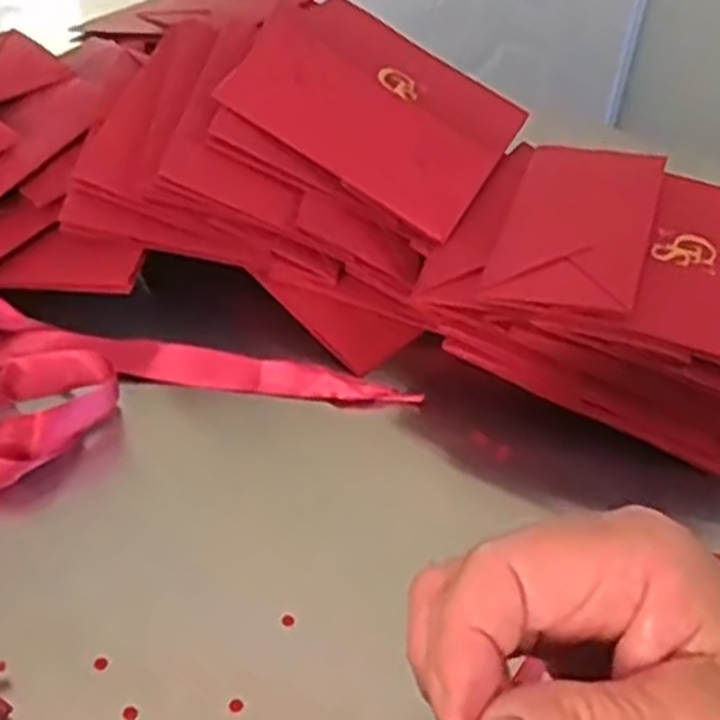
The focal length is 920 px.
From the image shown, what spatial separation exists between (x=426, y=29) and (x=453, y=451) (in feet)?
6.36

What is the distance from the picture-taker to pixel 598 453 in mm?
461

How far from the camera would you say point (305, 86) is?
1.547 ft

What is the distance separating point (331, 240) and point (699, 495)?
0.22m

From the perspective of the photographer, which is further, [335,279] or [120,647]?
[335,279]

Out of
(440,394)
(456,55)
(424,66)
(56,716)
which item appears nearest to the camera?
(56,716)

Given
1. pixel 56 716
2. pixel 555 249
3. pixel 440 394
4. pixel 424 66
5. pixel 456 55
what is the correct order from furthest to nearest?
1. pixel 456 55
2. pixel 424 66
3. pixel 440 394
4. pixel 555 249
5. pixel 56 716

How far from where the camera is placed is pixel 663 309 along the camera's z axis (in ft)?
1.34

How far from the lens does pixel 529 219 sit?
1.519ft

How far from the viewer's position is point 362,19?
55.0 centimetres

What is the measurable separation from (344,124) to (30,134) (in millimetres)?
170

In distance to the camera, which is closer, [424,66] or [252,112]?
[252,112]

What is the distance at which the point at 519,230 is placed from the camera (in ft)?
1.50

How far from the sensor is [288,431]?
47.7 cm

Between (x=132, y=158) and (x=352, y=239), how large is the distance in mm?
115

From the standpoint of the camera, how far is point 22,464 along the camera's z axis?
0.38 m

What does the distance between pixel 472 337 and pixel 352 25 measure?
22.2 centimetres

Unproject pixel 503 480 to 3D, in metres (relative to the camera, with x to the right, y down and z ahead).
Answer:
(0.075, 0.063, 0.481)

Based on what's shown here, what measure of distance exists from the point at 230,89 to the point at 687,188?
0.24 meters

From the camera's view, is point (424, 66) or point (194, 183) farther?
point (424, 66)

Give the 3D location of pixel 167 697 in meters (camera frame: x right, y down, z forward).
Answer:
(-0.067, 0.117, 0.323)

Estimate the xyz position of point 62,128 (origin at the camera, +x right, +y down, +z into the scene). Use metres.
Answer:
(-0.161, -0.125, 0.497)

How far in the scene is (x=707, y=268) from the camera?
1.435 ft
